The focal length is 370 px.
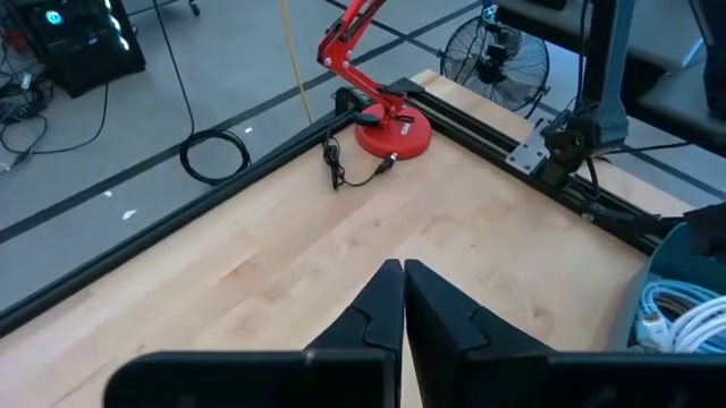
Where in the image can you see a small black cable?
(336,173)

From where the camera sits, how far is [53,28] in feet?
5.749

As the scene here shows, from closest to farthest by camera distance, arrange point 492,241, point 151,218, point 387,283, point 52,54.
point 387,283 < point 492,241 < point 151,218 < point 52,54

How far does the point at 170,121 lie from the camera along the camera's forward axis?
6.174 feet

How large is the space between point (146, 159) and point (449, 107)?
1.525 metres

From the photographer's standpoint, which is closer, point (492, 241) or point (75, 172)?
point (492, 241)

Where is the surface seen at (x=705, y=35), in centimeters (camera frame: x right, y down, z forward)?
(37.1, -18.9, 39.9)

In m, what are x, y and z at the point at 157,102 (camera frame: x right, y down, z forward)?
(-1.130, -0.571, 1.969)

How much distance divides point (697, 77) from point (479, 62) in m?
1.112

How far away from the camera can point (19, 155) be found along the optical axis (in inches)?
64.46

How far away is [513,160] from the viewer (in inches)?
26.79

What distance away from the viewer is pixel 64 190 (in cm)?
155.8

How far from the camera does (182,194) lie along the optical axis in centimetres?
159.9

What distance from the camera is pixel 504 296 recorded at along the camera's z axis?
1.714 feet

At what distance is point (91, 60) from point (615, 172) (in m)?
2.351

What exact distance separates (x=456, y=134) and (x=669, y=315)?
17.33 inches

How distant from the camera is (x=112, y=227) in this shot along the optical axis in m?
1.468

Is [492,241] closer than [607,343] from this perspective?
No
